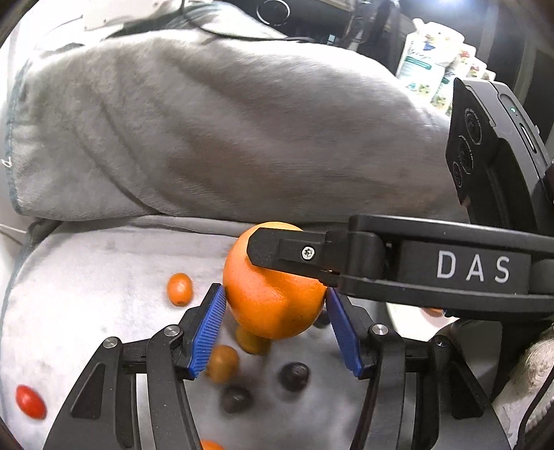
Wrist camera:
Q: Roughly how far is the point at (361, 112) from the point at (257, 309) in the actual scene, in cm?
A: That's roughly 16.8 centimetres.
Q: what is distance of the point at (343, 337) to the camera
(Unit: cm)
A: Approximately 8.5 centimetres.
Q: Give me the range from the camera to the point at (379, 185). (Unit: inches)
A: I'd say 8.5 inches.
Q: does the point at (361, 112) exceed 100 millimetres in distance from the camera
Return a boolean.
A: true
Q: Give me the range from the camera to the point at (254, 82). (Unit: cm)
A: About 13.2 centimetres.
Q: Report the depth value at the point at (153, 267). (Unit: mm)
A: Depth: 184 millimetres.
